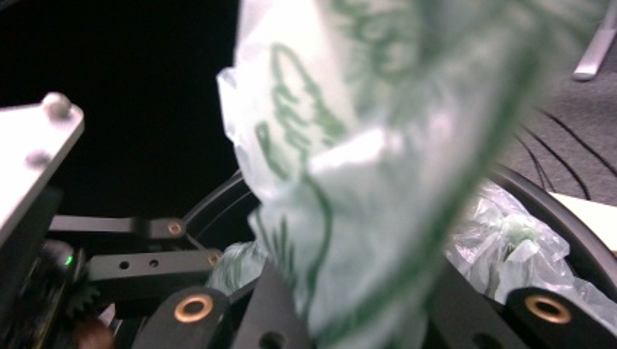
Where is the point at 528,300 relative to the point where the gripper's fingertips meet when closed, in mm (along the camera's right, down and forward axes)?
(33, 16, -53)

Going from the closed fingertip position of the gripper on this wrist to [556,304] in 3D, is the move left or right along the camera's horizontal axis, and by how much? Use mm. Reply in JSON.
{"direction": "right", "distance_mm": 38}

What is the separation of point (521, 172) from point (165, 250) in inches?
52.23

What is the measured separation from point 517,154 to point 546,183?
162mm

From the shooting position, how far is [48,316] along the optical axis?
0.099m

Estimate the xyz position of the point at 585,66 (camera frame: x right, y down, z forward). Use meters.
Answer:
(1.180, -0.461, 1.327)

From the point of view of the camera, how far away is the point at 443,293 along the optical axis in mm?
61

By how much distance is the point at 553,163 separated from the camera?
3.711 ft

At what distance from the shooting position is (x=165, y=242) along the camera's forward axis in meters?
0.133

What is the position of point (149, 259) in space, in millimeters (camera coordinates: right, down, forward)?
(-57, 31, 114)

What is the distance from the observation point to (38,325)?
0.097 m

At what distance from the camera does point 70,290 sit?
0.363 ft

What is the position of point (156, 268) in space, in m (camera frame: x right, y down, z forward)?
(-0.054, 0.033, 0.112)

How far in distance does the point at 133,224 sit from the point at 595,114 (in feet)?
5.286

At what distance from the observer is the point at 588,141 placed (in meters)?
1.136

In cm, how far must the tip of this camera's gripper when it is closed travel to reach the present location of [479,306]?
6.1

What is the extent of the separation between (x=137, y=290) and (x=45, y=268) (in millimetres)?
32

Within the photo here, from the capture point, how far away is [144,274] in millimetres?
106

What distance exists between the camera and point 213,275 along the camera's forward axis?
127 millimetres
